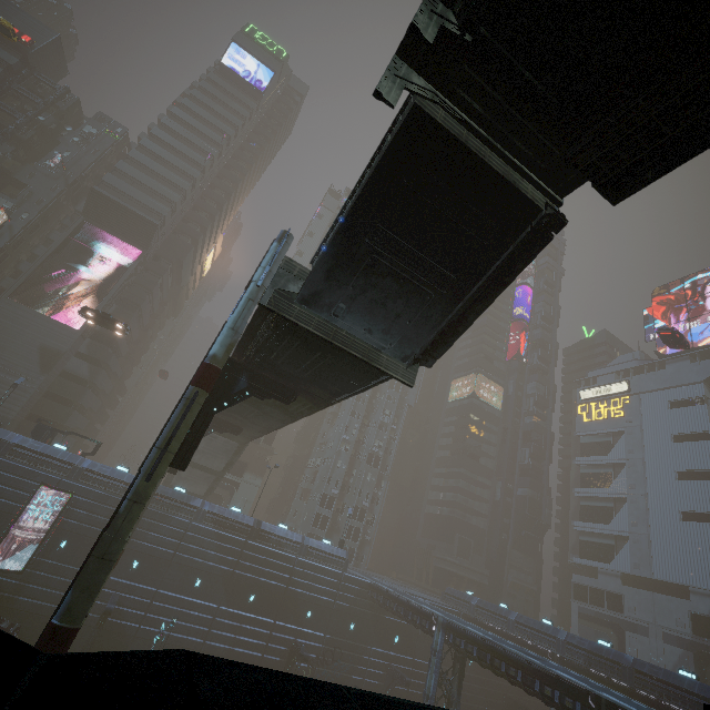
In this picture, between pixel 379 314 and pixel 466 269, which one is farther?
pixel 379 314

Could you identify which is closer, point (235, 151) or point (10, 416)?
point (10, 416)

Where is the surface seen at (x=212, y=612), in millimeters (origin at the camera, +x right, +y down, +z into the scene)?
(-13754, 24885, 34250)

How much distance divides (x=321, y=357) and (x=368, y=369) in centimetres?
182

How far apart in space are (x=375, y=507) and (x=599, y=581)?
37.3 metres

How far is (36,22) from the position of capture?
176ft

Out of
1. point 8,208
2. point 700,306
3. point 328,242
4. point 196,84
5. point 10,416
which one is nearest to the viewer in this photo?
point 328,242

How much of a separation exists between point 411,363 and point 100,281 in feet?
243

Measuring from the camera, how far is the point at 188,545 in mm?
34969

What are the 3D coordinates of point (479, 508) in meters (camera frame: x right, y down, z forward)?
(24.90, 30.65, 70.81)

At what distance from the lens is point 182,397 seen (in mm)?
14539

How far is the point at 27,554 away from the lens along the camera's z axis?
29891mm

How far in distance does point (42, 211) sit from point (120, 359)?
2514cm

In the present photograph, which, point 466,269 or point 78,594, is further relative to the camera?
point 78,594

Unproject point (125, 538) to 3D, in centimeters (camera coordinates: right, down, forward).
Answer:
(-759, 609, 1177)

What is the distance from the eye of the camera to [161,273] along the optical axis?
55.3m

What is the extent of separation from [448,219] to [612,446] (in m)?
74.9

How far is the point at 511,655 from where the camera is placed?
24609 mm

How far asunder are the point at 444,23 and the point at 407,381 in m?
8.72

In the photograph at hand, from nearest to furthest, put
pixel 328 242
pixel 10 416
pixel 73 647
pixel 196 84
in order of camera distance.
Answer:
pixel 328 242
pixel 73 647
pixel 10 416
pixel 196 84

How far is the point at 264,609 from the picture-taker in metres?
36.4

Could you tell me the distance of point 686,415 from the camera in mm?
57469

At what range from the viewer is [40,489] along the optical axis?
31.3 m
